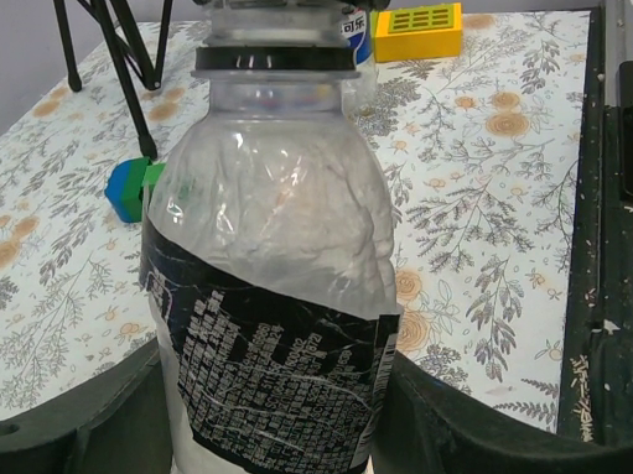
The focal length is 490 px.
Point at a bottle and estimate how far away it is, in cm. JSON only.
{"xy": [269, 272], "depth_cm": 8.4}
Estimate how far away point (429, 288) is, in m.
0.374
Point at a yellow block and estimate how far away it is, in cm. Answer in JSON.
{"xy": [434, 43], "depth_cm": 55.9}
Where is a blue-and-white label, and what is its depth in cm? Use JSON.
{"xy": [359, 29], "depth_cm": 44.8}
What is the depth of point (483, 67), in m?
0.541
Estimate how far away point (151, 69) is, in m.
0.626
